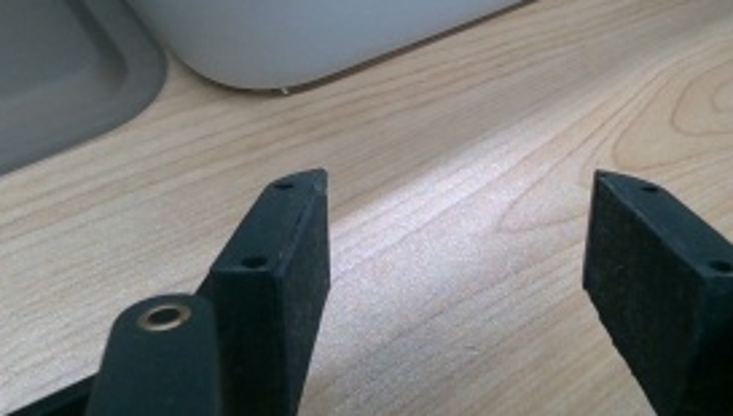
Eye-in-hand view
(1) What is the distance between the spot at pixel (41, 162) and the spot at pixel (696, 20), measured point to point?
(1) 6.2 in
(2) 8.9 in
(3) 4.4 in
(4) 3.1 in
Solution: (2)
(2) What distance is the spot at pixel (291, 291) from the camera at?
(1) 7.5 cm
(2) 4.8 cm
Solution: (1)
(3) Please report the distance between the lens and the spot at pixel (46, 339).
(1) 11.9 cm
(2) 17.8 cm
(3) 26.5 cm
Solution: (1)
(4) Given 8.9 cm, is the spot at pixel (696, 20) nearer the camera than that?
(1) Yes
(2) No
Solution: (2)
